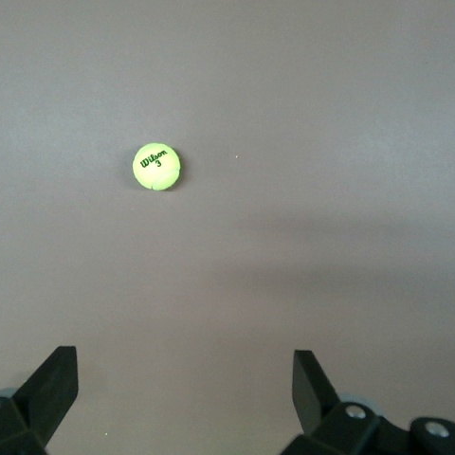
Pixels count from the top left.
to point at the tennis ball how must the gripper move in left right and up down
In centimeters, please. 6.4 cm left, 12.4 cm up
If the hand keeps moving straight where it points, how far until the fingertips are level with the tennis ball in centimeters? Around 36.4 cm
